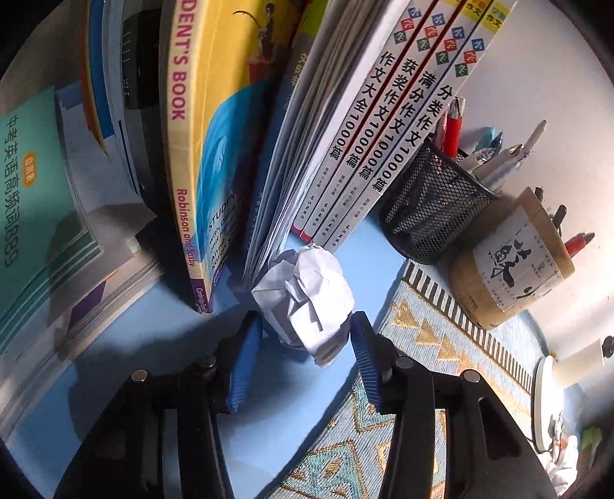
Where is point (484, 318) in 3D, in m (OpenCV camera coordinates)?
(0.146, 0.050, 0.145)

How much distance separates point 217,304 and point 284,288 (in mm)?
42

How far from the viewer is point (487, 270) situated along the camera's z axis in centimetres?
14.1

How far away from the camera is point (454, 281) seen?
169mm

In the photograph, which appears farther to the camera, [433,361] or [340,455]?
[433,361]

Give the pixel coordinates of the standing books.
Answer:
(273, 129)

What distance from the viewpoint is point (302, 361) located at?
4.01 inches

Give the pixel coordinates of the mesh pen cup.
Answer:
[434,215]

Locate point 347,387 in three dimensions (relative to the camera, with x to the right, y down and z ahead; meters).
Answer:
(0.021, 0.063, 0.100)

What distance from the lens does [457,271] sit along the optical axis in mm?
170

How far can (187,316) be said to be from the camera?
9.7cm

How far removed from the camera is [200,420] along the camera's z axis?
42mm

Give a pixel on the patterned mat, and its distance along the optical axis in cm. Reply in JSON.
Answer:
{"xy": [441, 338], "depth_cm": 13.4}

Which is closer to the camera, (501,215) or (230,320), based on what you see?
(230,320)

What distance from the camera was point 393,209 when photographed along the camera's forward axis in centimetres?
16.6

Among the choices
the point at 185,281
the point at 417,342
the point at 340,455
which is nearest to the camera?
the point at 340,455

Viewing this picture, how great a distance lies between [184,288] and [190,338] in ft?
0.08

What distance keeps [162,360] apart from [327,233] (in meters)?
0.11

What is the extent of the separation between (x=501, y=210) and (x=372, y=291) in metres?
0.12

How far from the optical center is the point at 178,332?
9.1 cm
